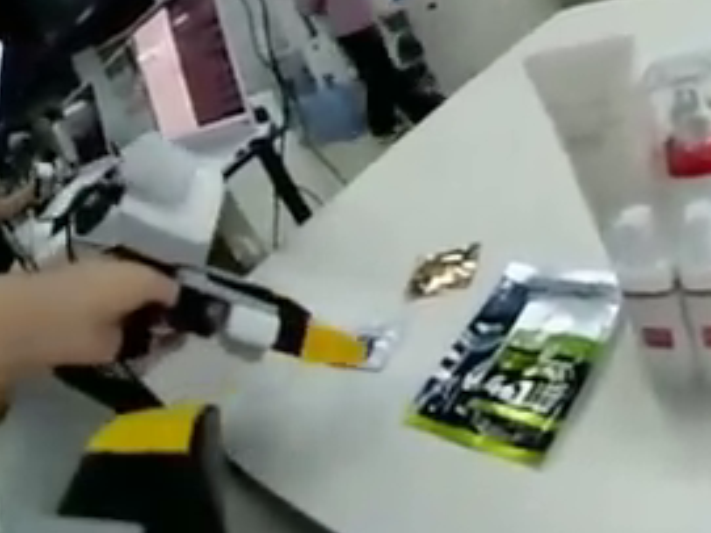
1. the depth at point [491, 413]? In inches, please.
about 12.8 in
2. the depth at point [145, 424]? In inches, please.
about 4.2 in
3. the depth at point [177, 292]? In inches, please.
about 13.3 in
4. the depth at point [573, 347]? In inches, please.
about 12.8 in
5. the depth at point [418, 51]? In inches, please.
about 135.2 in
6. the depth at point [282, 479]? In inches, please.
about 14.9 in
